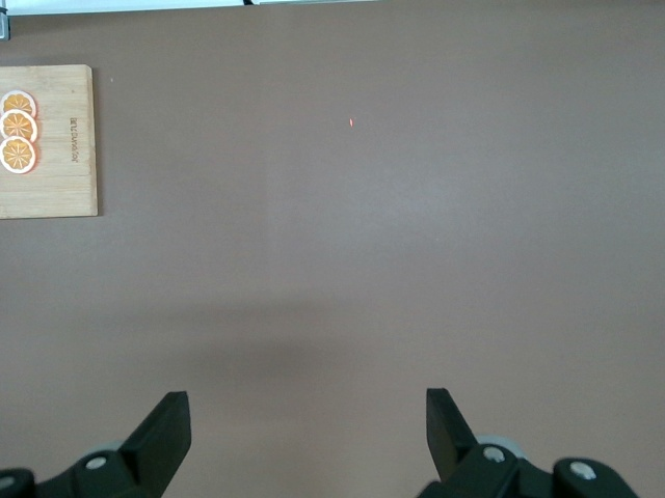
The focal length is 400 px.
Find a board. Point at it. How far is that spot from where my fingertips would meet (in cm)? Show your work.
Where the fingertips would meet: at (308, 396), depth ≈ 16.4 cm
Board: at (62, 176), depth ≈ 63.4 cm
Forward = object depth - fingertip depth = 63.4 - 16.4 = 47.0 cm
Right of the fingertips ≈ -42.3 cm
Down from the fingertips ≈ -17.7 cm
Total distance = √(forward² + right² + down²) = √(47.0² + (-42.3)² + (-17.7)²) = 65.7 cm
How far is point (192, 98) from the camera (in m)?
0.638
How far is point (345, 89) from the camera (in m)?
0.631
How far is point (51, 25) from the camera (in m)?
0.640
